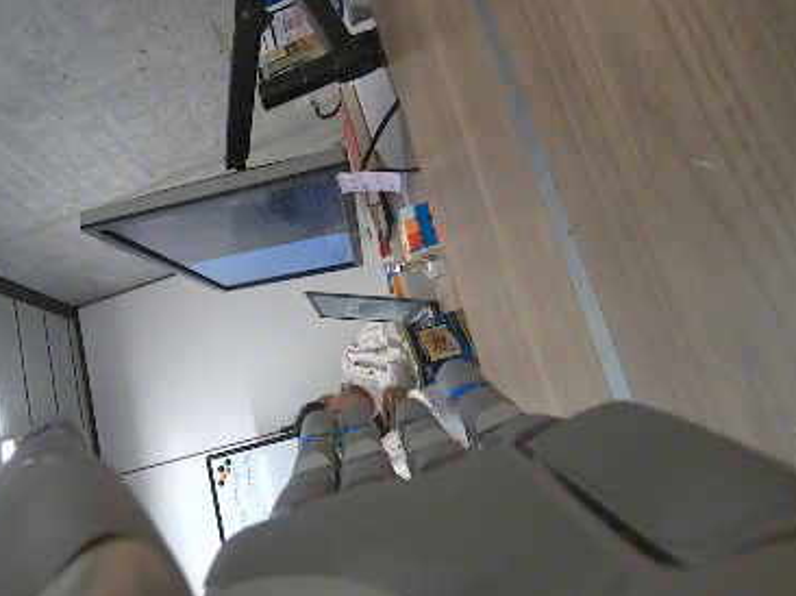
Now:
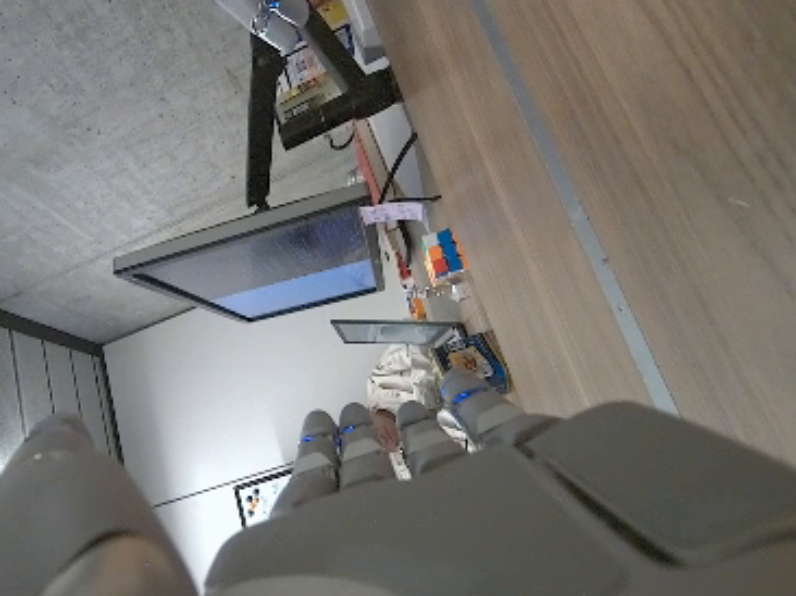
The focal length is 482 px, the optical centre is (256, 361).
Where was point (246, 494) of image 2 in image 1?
[218, 464]
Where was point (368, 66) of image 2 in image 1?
[355, 27]
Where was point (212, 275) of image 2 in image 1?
[189, 240]
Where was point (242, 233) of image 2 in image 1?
[217, 193]
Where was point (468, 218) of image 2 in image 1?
[445, 193]
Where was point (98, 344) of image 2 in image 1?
[73, 307]
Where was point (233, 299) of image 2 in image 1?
[209, 265]
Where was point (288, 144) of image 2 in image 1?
[267, 104]
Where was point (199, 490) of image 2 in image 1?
[170, 459]
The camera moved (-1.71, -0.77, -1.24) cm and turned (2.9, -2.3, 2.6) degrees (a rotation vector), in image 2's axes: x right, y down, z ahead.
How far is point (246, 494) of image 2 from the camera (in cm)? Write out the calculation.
Match in image 1: (218, 464)
Lens distortion: small, but non-square pixels can throw off triangulation
Depth ≈ 229.6 cm
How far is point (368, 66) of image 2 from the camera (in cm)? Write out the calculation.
Match in image 1: (355, 27)
Lens distortion: small, but non-square pixels can throw off triangulation
Depth ≈ 74.7 cm
